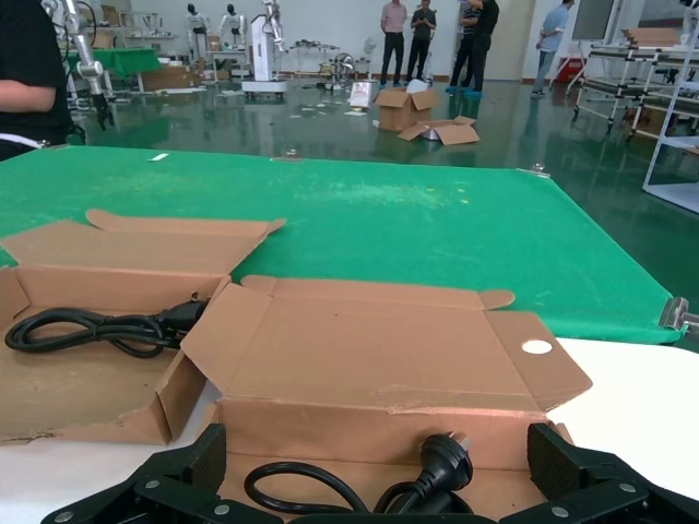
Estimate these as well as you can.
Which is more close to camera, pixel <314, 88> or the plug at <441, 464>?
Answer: plug at <441, 464>
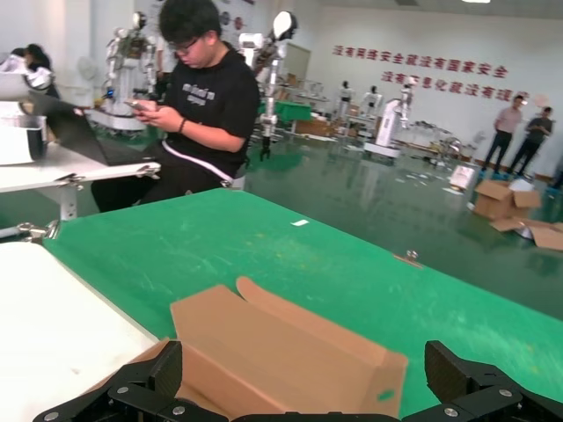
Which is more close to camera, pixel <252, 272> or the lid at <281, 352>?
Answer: lid at <281, 352>
